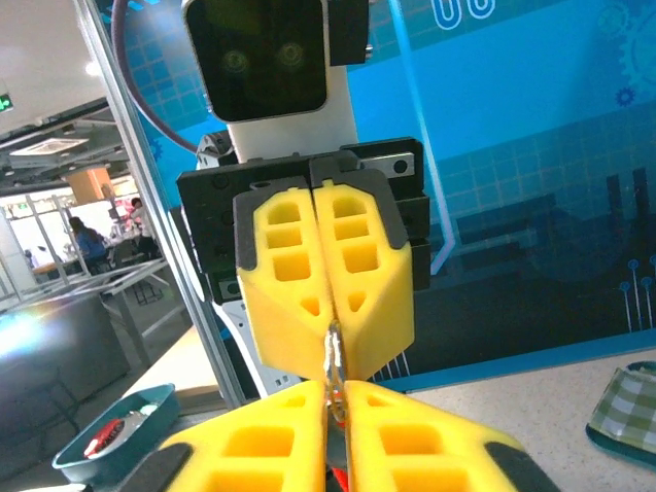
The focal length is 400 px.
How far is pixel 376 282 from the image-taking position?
4.26 inches

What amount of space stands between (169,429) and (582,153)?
977 mm

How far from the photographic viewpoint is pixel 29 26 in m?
2.95

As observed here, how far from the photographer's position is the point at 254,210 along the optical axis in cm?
13.4

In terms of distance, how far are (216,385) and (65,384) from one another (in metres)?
2.44

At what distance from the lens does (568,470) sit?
0.51 m

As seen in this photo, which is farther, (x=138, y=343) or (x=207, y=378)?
(x=138, y=343)

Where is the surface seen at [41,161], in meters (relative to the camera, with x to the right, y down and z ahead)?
(-3.034, -0.901, 4.245)

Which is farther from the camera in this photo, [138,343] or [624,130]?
[138,343]

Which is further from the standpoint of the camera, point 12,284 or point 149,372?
point 12,284

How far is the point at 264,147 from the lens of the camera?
16.9cm

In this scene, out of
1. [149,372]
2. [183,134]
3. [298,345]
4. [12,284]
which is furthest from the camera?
[12,284]

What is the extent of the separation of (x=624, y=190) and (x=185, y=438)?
849mm

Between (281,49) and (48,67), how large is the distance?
14.174 ft

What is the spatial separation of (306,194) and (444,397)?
0.69 m

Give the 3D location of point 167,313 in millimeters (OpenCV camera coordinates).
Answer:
(-1548, 650, 3870)

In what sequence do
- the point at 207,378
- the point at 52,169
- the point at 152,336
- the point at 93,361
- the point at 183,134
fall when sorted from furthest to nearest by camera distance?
the point at 52,169, the point at 152,336, the point at 93,361, the point at 207,378, the point at 183,134

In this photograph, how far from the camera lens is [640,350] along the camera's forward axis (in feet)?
2.32

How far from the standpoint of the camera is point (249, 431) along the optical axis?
0.07 m

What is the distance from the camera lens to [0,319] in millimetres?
2887

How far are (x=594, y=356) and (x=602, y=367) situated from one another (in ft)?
0.19

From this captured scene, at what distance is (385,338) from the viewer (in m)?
0.11

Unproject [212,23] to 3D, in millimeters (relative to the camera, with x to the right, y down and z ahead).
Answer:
(-35, -67, 121)
